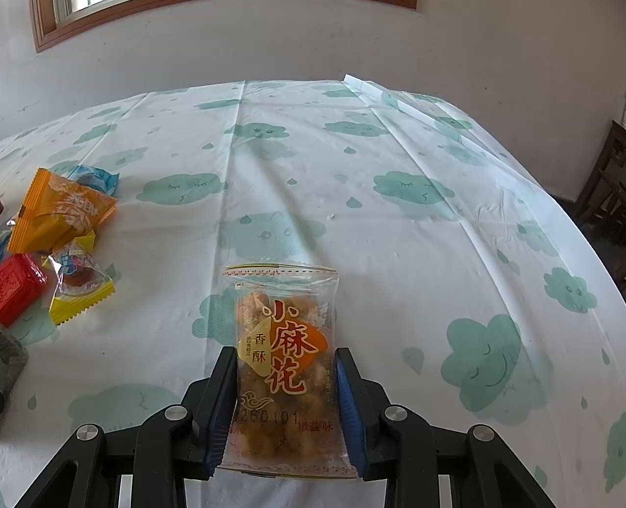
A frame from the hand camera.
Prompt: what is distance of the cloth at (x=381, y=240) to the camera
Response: About 18.7 cm from the camera.

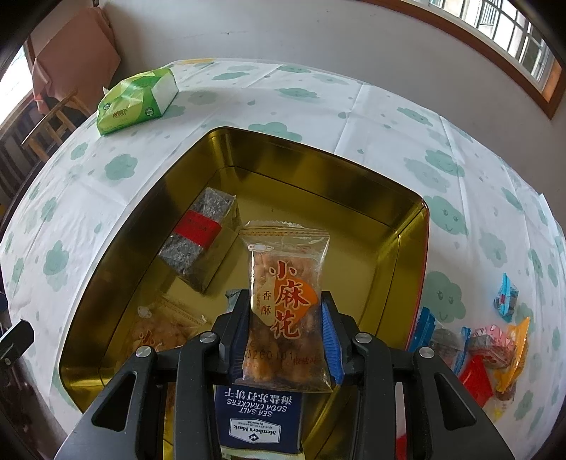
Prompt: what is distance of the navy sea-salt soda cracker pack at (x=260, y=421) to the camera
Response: About 9.2 cm from the camera.

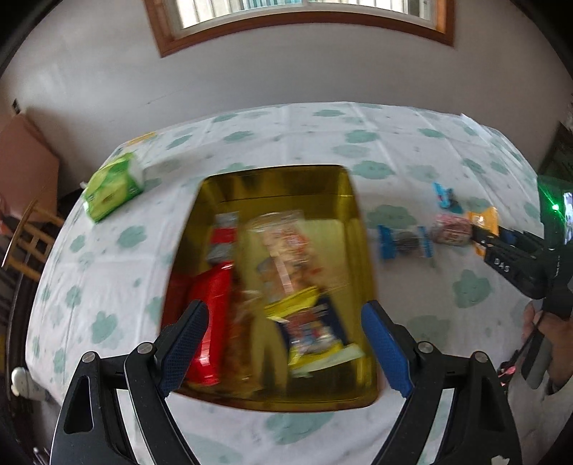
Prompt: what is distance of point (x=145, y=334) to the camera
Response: About 20.0 cm from the camera.

